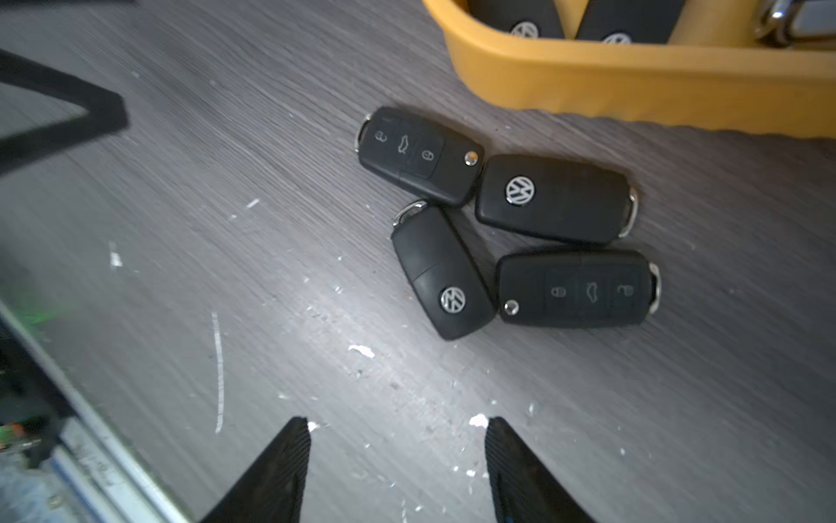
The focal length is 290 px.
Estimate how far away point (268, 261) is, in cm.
19.7
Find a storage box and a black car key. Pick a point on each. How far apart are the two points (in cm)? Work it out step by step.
Storage box: pixel (709, 80), depth: about 8.6 cm
Black car key: pixel (425, 157), depth: about 15.0 cm
Difference in the image plane: about 8.0 cm
Depth difference = 15.0 - 8.6 = 6.4 cm
Total distance = sqrt(difference in the image plane^2 + depth difference^2) = sqrt(8.0^2 + 6.4^2) = 10.2 cm
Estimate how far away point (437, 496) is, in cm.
17.0
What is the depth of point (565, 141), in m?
0.147
